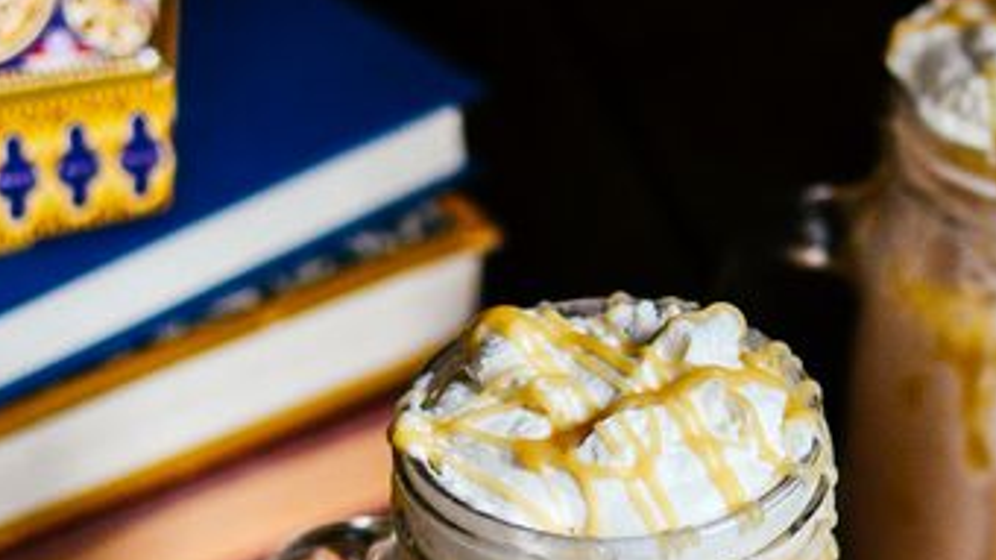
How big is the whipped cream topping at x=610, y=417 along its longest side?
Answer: 71 millimeters
